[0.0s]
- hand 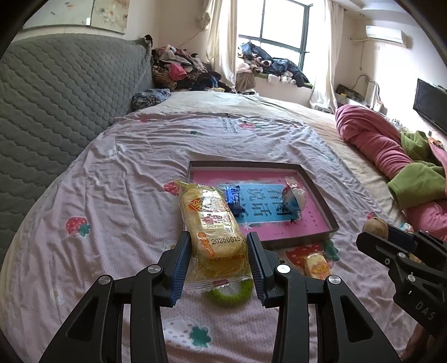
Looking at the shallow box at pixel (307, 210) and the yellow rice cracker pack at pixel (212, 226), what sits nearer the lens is the yellow rice cracker pack.
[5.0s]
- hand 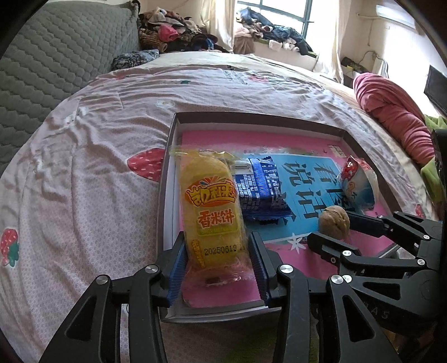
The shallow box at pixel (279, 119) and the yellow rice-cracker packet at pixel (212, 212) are 20 cm apart.
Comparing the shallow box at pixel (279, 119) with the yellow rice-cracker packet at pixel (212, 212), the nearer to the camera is the yellow rice-cracker packet.
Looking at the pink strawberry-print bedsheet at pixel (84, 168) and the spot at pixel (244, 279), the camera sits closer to the spot at pixel (244, 279).
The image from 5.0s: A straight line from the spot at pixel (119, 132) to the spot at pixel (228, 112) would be 17 cm long.
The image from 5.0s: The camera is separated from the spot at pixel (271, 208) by 15 cm.
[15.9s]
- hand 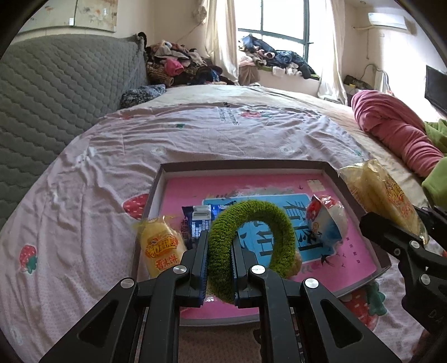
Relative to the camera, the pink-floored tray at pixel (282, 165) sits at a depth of 29 cm.
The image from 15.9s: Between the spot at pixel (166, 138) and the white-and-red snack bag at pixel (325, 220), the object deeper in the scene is the spot at pixel (166, 138).
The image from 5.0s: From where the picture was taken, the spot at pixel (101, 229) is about 13 cm away.
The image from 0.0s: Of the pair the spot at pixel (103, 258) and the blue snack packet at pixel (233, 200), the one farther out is the blue snack packet at pixel (233, 200).
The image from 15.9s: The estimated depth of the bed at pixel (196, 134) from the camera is 39 cm.
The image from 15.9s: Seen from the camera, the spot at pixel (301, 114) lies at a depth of 60 cm.
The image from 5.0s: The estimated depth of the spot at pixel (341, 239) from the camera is 13 cm.
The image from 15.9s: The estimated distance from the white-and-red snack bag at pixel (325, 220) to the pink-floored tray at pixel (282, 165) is 14 cm.
